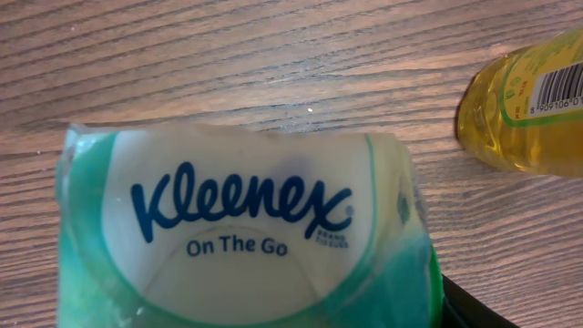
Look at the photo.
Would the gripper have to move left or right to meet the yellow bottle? Right
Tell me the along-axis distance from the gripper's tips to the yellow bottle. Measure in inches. 1.6 in
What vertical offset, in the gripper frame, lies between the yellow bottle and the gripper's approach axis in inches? Up by 1.6 in
